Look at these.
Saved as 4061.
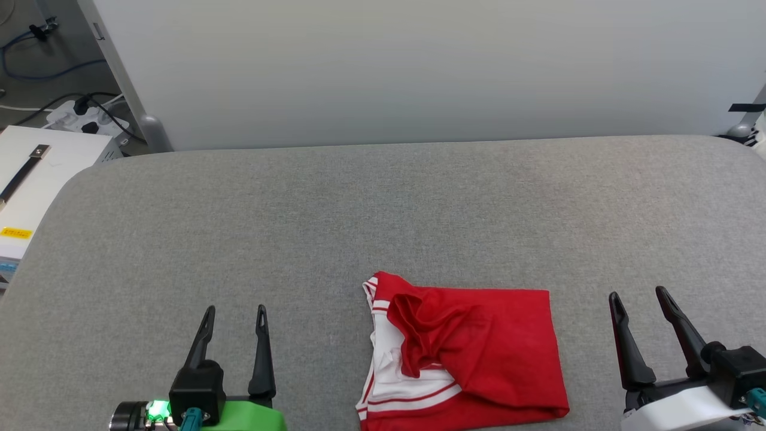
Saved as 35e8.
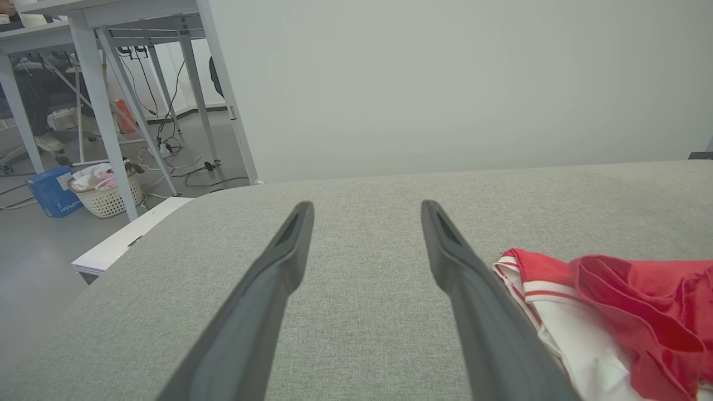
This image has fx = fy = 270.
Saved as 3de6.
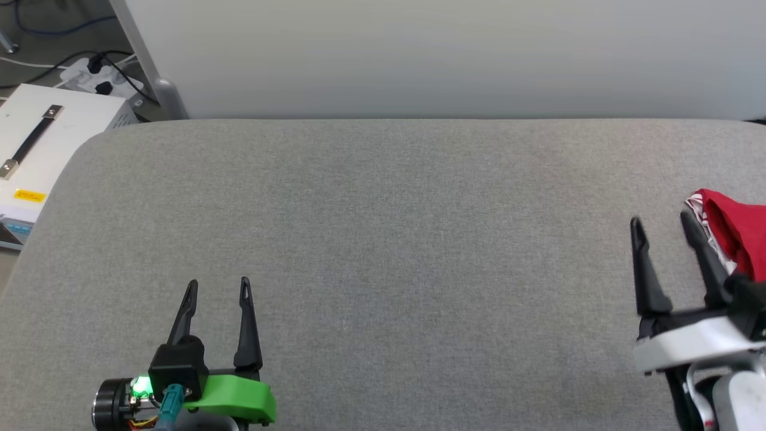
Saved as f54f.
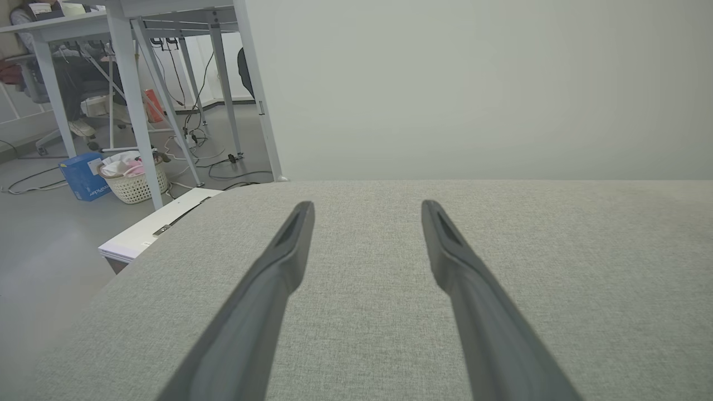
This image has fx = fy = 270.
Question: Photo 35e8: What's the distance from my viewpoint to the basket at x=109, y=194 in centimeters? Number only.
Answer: 117.8

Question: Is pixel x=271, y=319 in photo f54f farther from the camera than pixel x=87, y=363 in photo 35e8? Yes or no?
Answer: no

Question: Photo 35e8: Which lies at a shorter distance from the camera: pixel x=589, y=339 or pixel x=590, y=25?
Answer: pixel x=589, y=339

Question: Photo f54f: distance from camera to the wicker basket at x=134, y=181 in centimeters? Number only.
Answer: 122.6

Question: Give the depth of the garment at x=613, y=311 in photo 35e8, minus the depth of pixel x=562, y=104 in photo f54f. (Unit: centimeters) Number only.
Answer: -40.7

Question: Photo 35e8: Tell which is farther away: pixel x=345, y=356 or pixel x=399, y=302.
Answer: pixel x=399, y=302

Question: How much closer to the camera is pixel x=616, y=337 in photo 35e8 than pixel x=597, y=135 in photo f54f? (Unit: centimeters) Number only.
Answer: 42.0

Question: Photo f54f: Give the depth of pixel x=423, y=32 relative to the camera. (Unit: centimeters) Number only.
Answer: 55.2

